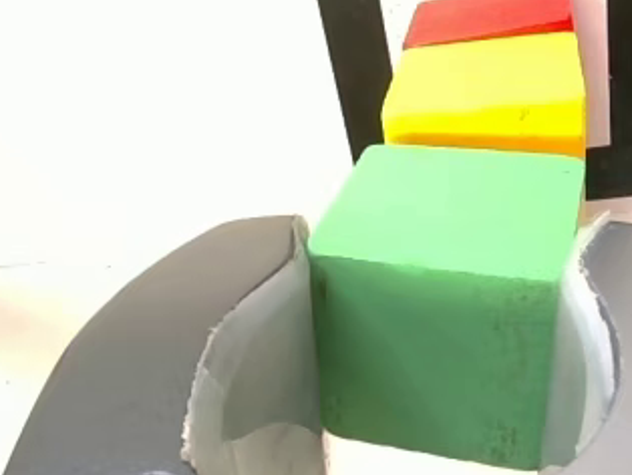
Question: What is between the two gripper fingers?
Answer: A green block

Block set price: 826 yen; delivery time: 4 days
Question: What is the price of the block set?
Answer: 826 yen

Question: How far is the spot at pixel <151, 53> from me, looking through this camera? Use a full sentence.
Answer: The distance from the camera to the spot at pixel <151, 53> is 253 millimeters.

Question: how far away is the yellow cube at <494, 93> from the camera in this shot
Use a full sentence.
Answer: Relative to the camera, the yellow cube at <494, 93> sits at a depth of 161 millimeters.

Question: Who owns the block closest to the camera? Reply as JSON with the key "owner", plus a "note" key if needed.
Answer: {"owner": null, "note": "The photo can't show who owns the block."}

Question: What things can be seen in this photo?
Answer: There are green, yellow and red blocks, two grey gripper fingers, and black strips on a pale surface.

Question: Does the spot at pixel <331, 141> or the spot at pixel <407, 49> sit farther from the camera? Use a full sentence.
Answer: Between the spot at pixel <331, 141> and the spot at pixel <407, 49>, the one lying at greater depth is the spot at pixel <331, 141>.

